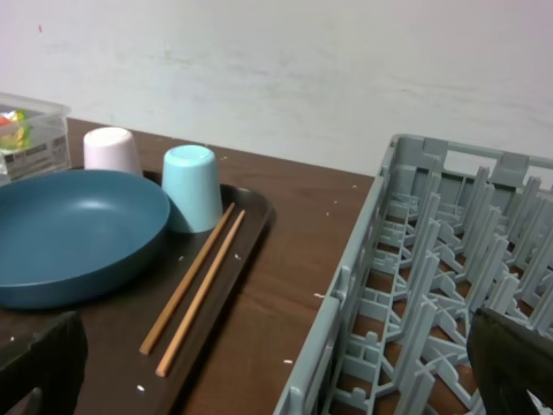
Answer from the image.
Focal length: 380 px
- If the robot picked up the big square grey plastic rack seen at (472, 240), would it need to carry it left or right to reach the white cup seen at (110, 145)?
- left
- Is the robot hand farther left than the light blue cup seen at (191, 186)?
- nope
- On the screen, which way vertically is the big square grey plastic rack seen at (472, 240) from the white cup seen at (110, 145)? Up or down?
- down
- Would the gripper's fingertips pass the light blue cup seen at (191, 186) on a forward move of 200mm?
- nope
